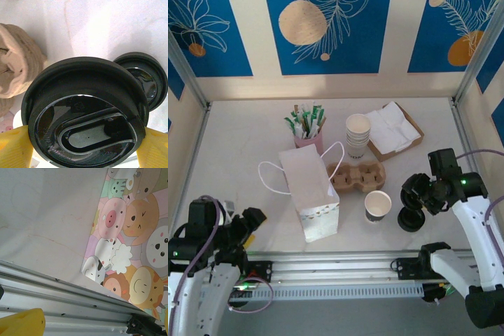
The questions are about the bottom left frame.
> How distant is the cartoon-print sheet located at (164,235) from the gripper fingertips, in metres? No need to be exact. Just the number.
0.13
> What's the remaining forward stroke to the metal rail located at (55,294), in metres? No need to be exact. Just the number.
0.15
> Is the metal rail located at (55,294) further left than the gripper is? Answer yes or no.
yes
